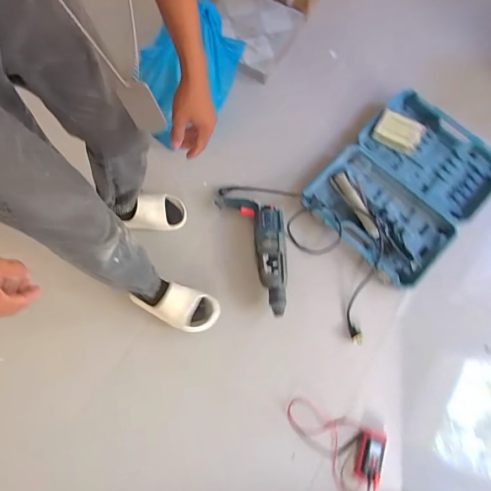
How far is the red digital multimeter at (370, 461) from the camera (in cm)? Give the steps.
Edges: (375, 429), (366, 483)
Physical size ≈ 14.1 cm
Size in the image = √((375 − 366)² + (483 − 429)²) = 55 px
Focal length ≈ 370 px
Distance from the camera = focal length × physical size ÷ size in the image = 370 × 14.1 ÷ 55 = 94.9 cm
